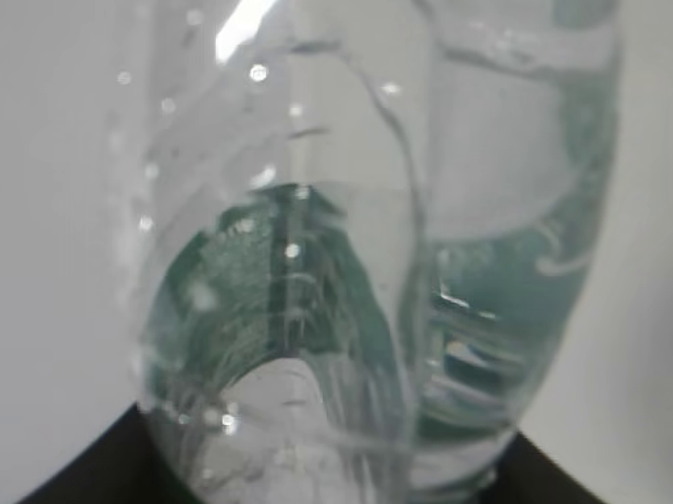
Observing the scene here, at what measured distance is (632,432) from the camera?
0.23 meters

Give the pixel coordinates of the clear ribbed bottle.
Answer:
(373, 257)

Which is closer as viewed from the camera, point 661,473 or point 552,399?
point 661,473

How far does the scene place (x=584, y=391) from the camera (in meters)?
0.25

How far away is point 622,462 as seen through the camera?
23.7 centimetres

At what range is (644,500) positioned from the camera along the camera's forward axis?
228 mm

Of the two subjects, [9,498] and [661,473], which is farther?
[9,498]

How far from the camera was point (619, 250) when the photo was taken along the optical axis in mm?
219

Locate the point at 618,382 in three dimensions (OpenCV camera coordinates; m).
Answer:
(0.097, 0.045, 0.232)

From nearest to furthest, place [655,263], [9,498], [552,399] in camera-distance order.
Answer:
1. [655,263]
2. [552,399]
3. [9,498]

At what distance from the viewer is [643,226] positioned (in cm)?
20.6

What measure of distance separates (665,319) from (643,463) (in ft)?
0.18

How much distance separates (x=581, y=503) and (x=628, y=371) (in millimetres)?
160

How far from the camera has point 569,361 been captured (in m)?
0.26

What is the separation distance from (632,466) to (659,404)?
0.03m

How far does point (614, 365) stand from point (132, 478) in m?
0.19

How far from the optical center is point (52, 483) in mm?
80

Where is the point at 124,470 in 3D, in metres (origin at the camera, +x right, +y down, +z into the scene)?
(-0.027, 0.028, 0.083)
